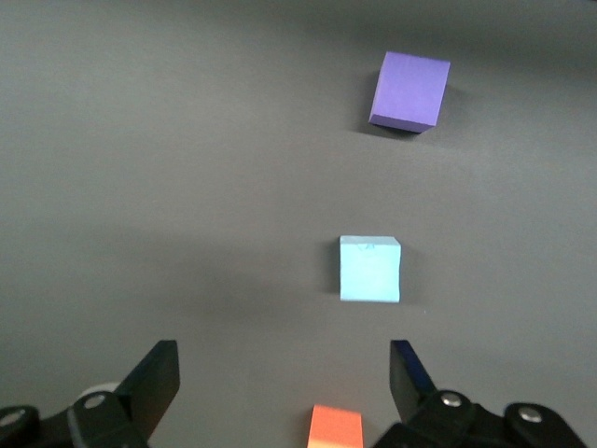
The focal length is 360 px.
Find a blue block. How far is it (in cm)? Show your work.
Pixel: (370, 269)
Edges: (369, 301), (370, 236)
Size in the image = √((370 − 369)² + (301 − 236)²) = 65 px
Actual size ≈ 7.1 cm
Distance = focal length × actual size ÷ size in the image = 360 × 7.1 ÷ 65 = 39.3 cm
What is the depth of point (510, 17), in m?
0.381
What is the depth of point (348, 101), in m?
0.409
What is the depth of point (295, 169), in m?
0.425
